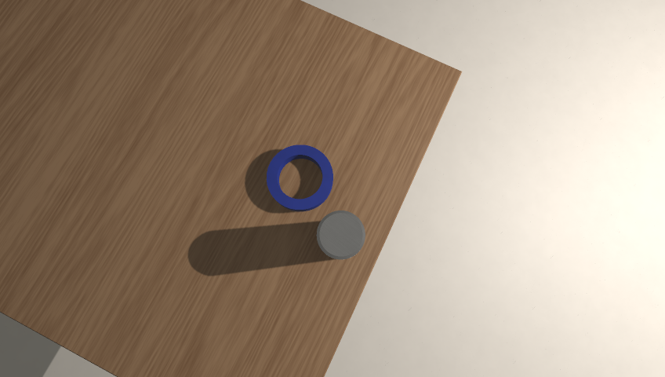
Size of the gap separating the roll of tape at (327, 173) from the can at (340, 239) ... 3.2 cm
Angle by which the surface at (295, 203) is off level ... 0 degrees
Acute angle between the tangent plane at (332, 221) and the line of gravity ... 90 degrees
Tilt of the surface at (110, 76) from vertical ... 90 degrees
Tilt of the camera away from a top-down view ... 11 degrees
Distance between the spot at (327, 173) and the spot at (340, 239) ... 15.2 cm
